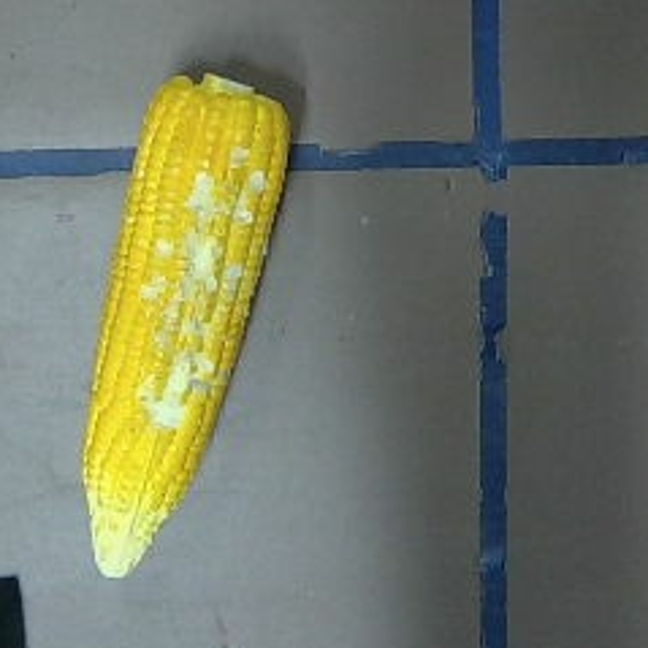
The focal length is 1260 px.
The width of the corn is 0.05 m.
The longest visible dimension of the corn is 0.18 m.
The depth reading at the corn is 0.41 m.
